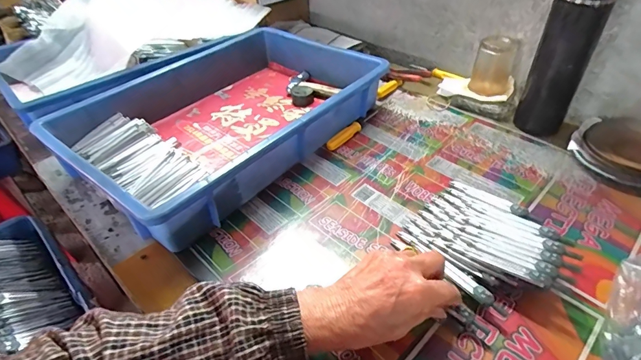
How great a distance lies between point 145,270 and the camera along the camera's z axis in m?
0.417

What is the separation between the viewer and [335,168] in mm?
529

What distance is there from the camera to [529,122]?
1.873 feet

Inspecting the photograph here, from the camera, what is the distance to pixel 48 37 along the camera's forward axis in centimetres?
70.2

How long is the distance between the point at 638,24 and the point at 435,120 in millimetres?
276

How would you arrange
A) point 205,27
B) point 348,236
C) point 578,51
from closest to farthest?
1. point 348,236
2. point 578,51
3. point 205,27

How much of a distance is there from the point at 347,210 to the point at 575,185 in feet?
0.964

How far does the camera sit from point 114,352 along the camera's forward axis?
0.815ft

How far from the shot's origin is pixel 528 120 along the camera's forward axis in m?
0.572

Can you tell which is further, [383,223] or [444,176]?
[444,176]

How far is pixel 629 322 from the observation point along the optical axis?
32.5 centimetres

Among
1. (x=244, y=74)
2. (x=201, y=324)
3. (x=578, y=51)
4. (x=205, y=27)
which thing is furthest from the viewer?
(x=205, y=27)

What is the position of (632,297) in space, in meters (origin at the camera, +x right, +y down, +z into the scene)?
(0.276, 0.104, 0.335)

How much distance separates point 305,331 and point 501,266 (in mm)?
203

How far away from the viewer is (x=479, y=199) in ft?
1.499

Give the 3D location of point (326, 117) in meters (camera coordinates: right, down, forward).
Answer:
(0.008, -0.085, 0.516)

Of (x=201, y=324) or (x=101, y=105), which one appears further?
(x=101, y=105)

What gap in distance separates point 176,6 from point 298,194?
2.188 feet

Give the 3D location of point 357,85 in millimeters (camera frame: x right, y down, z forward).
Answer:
(53, -134, 537)

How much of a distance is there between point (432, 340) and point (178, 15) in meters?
0.880

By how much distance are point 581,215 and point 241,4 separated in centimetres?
70.2

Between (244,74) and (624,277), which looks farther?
(244,74)

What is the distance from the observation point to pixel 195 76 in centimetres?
64.9
